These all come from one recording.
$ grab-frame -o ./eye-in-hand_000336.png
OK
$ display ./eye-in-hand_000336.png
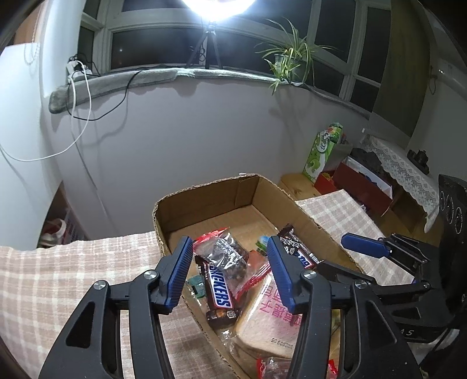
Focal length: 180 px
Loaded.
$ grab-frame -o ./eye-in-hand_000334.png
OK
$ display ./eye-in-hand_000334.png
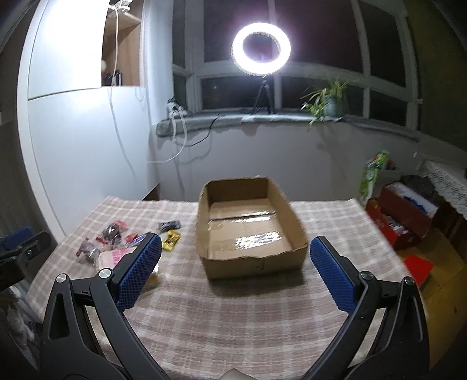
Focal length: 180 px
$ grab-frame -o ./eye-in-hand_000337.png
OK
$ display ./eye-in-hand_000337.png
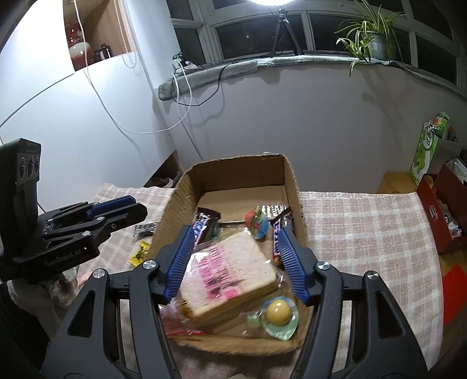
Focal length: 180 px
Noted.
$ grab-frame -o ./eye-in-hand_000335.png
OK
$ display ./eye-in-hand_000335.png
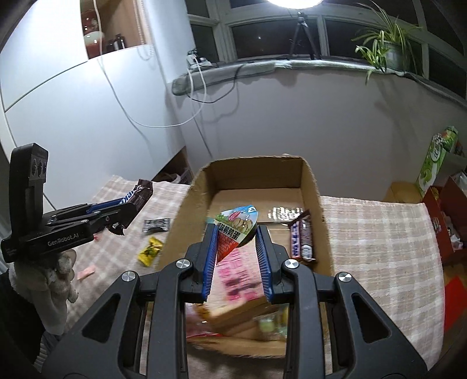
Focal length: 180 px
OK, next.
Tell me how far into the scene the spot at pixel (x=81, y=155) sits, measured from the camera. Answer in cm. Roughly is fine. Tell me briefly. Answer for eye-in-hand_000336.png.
Somewhere near 43 centimeters.
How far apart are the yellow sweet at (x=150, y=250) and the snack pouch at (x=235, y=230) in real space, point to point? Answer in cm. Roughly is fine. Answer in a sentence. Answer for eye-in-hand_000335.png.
It comes to 19 centimeters.
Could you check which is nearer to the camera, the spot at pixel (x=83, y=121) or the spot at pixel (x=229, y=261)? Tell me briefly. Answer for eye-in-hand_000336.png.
Going with the spot at pixel (x=229, y=261).
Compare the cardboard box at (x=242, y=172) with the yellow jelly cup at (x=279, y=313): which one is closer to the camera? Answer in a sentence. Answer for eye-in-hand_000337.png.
I'd say the yellow jelly cup.
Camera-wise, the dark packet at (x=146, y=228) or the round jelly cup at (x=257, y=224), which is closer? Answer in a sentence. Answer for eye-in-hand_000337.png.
That would be the round jelly cup.
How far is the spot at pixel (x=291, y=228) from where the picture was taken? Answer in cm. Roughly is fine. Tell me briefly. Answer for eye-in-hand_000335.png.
Estimated at 22 centimeters.
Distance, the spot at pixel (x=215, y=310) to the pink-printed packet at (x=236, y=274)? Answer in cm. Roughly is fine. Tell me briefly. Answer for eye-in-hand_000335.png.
Best guess: 4 centimeters.
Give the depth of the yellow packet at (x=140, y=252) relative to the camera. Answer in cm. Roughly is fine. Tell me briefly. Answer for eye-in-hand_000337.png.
Close to 25 centimeters.
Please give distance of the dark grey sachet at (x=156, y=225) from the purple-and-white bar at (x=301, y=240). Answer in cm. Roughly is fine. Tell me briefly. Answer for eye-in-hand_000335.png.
Roughly 23 centimeters.
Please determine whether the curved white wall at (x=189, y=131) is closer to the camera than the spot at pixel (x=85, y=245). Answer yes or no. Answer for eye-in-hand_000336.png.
No.
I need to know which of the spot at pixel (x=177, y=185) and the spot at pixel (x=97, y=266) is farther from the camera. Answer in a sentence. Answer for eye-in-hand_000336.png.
My answer is the spot at pixel (x=177, y=185).
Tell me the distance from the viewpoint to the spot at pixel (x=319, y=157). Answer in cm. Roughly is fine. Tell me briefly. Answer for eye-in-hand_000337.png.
Looks like 62 centimeters.
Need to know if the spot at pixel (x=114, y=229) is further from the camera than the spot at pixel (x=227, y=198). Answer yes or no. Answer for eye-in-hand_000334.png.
No.
